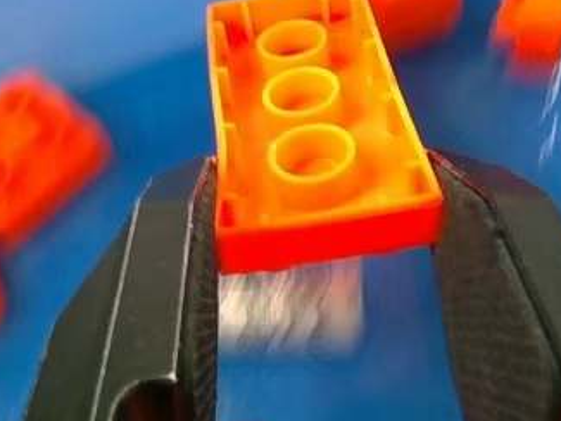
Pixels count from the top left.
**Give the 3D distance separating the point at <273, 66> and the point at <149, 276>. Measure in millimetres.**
53

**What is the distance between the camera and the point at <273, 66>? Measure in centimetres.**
11.0

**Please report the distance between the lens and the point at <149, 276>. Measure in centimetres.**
6.8

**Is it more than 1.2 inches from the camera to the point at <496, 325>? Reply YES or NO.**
YES.

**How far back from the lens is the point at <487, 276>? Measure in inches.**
2.9

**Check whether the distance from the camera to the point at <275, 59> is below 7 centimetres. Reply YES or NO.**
NO.

